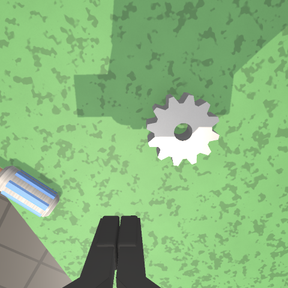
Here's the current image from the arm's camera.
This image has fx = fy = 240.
How far back from the lens is the point at (131, 54)? Answer: Approx. 17.6 cm.
does the gear at (188, 138) sit closer to the lens than the point at (137, 207) does
Answer yes or no. Answer: Yes.
Depth to the screwdriver at (12, 182), please. Answer: Approx. 18.5 cm.
what depth is the point at (13, 194) at Answer: Approx. 18.6 cm.
Distance, the screwdriver at (12, 182) to the gear at (188, 138)? Answer: Approx. 14.2 cm.
What's nearer the camera in this picture, the point at (135, 73) or the point at (135, 203)? Answer: The point at (135, 73).
Compute the depth of the point at (125, 124) in camera coordinates. Answer: Approx. 19.3 cm.
